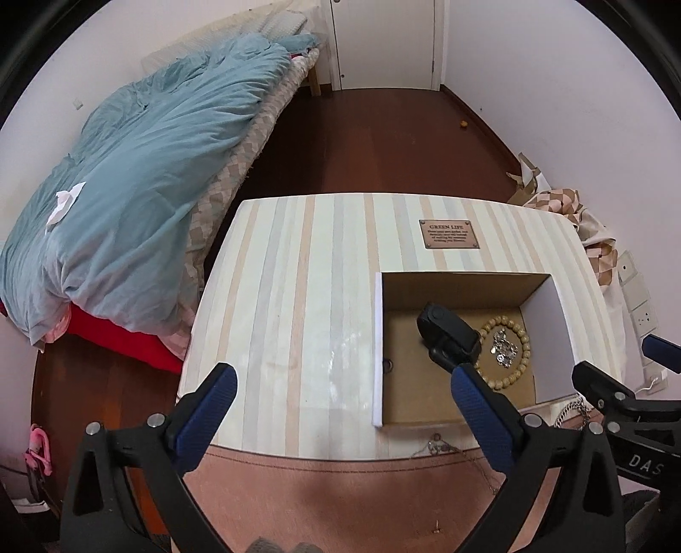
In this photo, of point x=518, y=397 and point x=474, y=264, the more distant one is point x=474, y=264.
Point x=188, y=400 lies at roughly 7.6 centimeters from the camera.
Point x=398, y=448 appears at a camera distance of 20.1 centimeters.
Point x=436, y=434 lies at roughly 20.3 centimeters from the camera.
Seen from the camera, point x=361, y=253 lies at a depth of 30.9 centimeters.
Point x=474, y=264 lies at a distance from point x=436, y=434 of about 19.9 centimeters.
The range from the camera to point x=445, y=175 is 105.8 centimeters.
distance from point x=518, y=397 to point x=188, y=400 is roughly 27.7 centimeters
